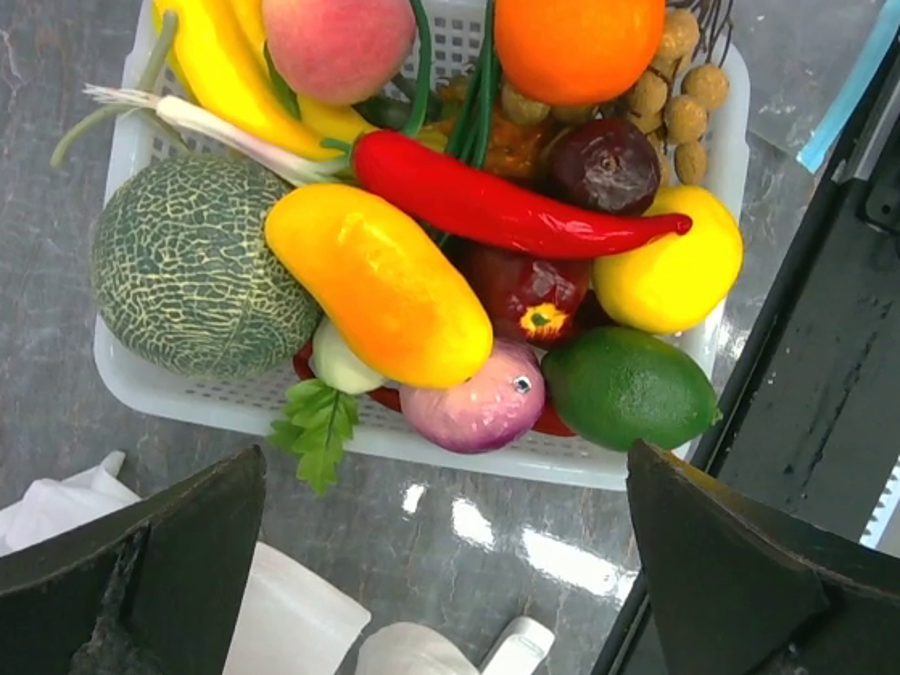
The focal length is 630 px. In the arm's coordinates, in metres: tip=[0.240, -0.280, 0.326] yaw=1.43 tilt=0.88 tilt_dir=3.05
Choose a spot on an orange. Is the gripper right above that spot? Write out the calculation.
Orange: pixel (575, 47)
Spot straight below the gripper: (466, 417)
Error right in the image ≈ 0.048 m
Error up in the image ≈ 0.158 m
Image right, in the arm's axes = (cos(yaw), sin(yaw)) = (cos(1.43), sin(1.43)) = (0.140, 0.990)
Image up, in the arm's axes = (-sin(yaw), cos(yaw)) = (-0.990, 0.140)
Move = error right × image right + error up × image up = 0.048 × (0.140, 0.990) + 0.158 × (-0.990, 0.140) = (-0.150, 0.070) m
New position = tip + move = (0.240, -0.280) + (-0.150, 0.070) = (0.090, -0.210) m
Distance to move = √((-0.150)² + 0.070²) = 0.166 m
Lined up (within 0.02 m)? 0.166 ≥ 0.02, so no
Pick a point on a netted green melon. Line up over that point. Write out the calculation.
Netted green melon: pixel (192, 292)
Spot straight below the gripper: (466, 417)
Error right in the image ≈ -0.124 m
Error up in the image ≈ 0.060 m
Image right, in the arm's axes = (cos(yaw), sin(yaw)) = (cos(1.43), sin(1.43)) = (0.140, 0.990)
Image up, in the arm's axes = (-sin(yaw), cos(yaw)) = (-0.990, 0.140)
Move = error right × image right + error up × image up = -0.124 × (0.140, 0.990) + 0.060 × (-0.990, 0.140) = (-0.077, -0.114) m
New position = tip + move = (0.240, -0.280) + (-0.077, -0.114) = (0.163, -0.394) m
Distance to move = √((-0.077)² + (-0.114)²) = 0.138 m
Lined up to begin with (within 0.02 m)? 0.138 ≥ 0.02, so no
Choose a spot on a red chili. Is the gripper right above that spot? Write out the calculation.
Red chili: pixel (470, 203)
Spot straight below the gripper: (466, 417)
Error right in the image ≈ 0.004 m
Error up in the image ≈ 0.096 m
Image right, in the arm's axes = (cos(yaw), sin(yaw)) = (cos(1.43), sin(1.43)) = (0.140, 0.990)
Image up, in the arm's axes = (-sin(yaw), cos(yaw)) = (-0.990, 0.140)
Move = error right × image right + error up × image up = 0.004 × (0.140, 0.990) + 0.096 × (-0.990, 0.140) = (-0.094, 0.017) m
New position = tip + move = (0.240, -0.280) + (-0.094, 0.017) = (0.146, -0.263) m
Distance to move = √((-0.094)² + 0.017²) = 0.096 m
Lined up (within 0.02 m)? 0.096 ≥ 0.02, so no
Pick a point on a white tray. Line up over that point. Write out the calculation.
White tray: pixel (245, 408)
Spot straight below the gripper: (466, 417)
Error right in the image ≈ -0.132 m
Error up in the image ≈ 0.003 m
Image right, in the arm's axes = (cos(yaw), sin(yaw)) = (cos(1.43), sin(1.43)) = (0.140, 0.990)
Image up, in the arm's axes = (-sin(yaw), cos(yaw)) = (-0.990, 0.140)
Move = error right × image right + error up × image up = -0.132 × (0.140, 0.990) + 0.003 × (-0.990, 0.140) = (-0.021, -0.130) m
New position = tip + move = (0.240, -0.280) + (-0.021, -0.130) = (0.219, -0.410) m
Distance to move = √((-0.021)² + (-0.130)²) = 0.132 m
Lined up to begin with (within 0.02 m)? 0.132 ≥ 0.02, so no
